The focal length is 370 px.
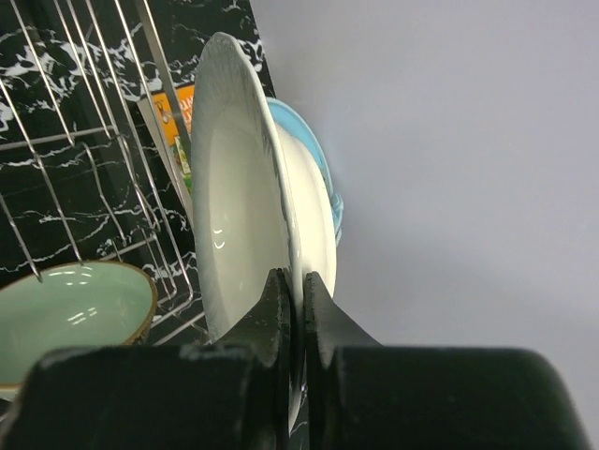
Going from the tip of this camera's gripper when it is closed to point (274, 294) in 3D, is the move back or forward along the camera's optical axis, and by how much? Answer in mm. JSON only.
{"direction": "back", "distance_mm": 39}

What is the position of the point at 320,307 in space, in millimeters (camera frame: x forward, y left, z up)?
(99, -5, -21)

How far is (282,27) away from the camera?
0.466 meters

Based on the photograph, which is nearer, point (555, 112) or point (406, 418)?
point (406, 418)

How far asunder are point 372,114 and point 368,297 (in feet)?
0.910

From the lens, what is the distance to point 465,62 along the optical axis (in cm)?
35.3

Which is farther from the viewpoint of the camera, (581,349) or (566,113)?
(581,349)

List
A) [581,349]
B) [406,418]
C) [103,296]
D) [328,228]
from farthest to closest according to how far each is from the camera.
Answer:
[581,349], [103,296], [328,228], [406,418]

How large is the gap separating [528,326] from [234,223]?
0.379 m

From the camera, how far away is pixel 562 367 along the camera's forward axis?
16.41 inches

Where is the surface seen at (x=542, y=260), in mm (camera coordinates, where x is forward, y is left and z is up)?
(384, -253, -33)

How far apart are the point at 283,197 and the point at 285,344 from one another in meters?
0.050

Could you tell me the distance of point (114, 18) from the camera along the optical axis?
35.2cm

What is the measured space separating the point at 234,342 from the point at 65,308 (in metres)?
0.261

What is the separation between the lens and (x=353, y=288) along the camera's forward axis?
583 millimetres

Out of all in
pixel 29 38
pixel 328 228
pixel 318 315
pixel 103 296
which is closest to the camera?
pixel 318 315

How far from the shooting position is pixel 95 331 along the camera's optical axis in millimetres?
262

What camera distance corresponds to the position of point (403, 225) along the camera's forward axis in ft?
1.561

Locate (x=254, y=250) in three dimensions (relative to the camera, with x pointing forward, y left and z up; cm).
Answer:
(22.4, 3.0, -1.3)

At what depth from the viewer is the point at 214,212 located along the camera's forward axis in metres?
0.243

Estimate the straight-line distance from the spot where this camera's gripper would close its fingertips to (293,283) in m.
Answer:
0.032

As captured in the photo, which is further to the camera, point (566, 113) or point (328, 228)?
point (566, 113)

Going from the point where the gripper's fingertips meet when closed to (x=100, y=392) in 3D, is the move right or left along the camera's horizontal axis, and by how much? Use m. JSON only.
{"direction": "left", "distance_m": 0.016}

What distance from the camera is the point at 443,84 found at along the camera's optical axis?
1.228ft

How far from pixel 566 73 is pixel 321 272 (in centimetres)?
30.9

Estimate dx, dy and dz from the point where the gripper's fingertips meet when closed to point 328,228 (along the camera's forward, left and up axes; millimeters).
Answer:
(12, -13, 20)

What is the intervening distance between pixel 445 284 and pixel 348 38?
0.323 meters
